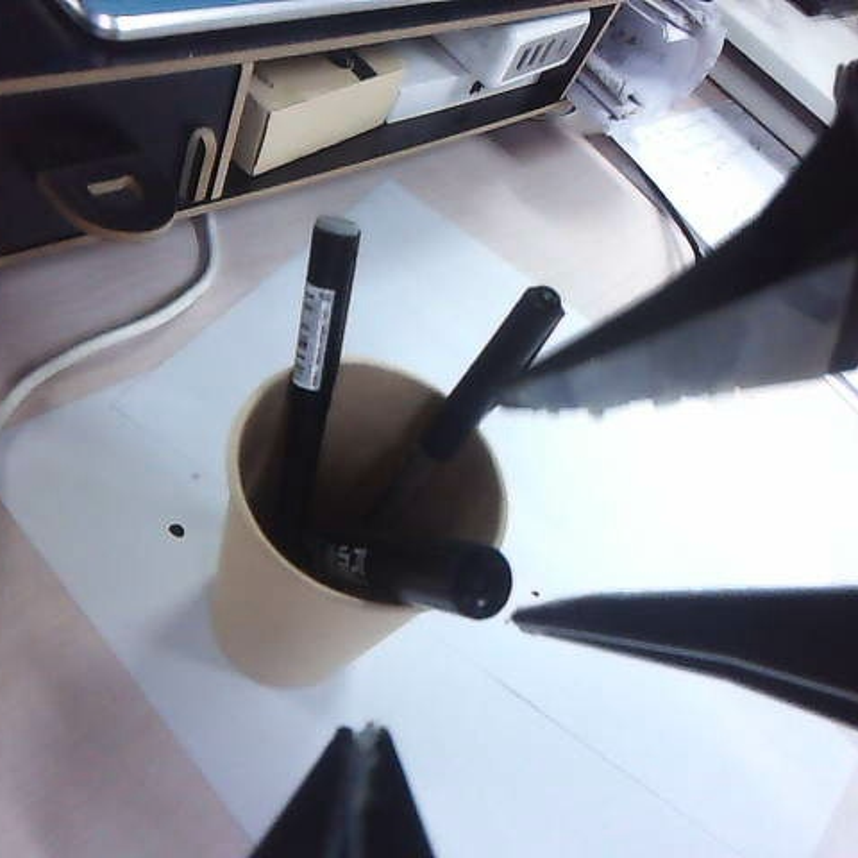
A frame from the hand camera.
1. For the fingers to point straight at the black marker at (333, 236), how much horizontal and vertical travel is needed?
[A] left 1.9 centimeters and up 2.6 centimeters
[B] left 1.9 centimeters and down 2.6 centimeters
[A] left 1.9 centimeters and up 2.6 centimeters
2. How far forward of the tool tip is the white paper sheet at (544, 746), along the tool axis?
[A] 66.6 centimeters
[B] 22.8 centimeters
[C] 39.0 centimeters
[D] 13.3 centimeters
[D] 13.3 centimeters
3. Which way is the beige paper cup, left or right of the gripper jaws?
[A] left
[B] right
[A] left
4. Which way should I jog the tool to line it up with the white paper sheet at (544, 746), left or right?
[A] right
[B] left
[A] right
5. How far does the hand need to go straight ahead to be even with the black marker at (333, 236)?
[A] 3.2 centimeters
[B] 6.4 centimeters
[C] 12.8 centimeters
[C] 12.8 centimeters
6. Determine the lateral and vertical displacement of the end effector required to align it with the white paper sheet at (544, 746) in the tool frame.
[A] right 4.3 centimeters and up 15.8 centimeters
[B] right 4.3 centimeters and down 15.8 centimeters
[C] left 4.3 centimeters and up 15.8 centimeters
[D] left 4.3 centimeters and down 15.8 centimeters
[B] right 4.3 centimeters and down 15.8 centimeters
